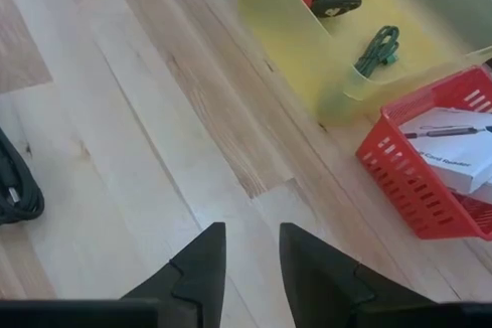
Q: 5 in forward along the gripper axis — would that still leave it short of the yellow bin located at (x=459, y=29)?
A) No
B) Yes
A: B) Yes
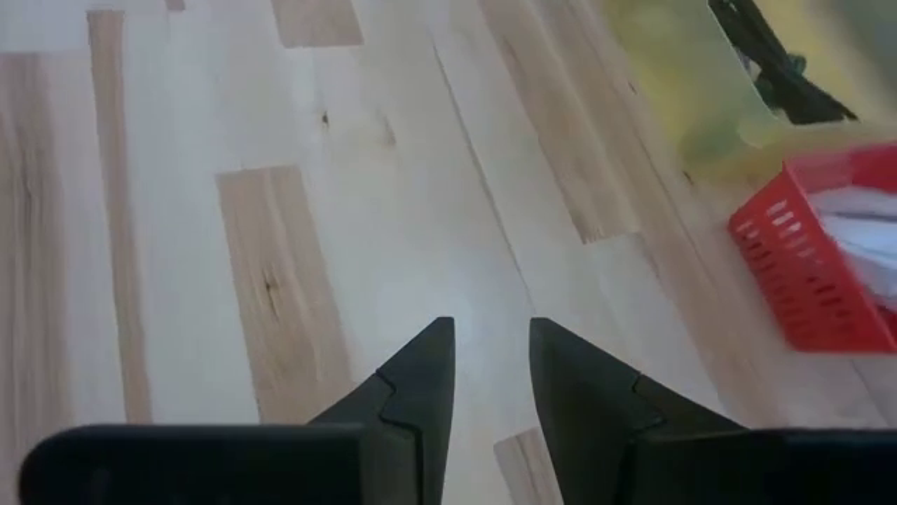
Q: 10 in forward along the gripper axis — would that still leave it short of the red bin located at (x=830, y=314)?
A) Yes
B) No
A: B) No
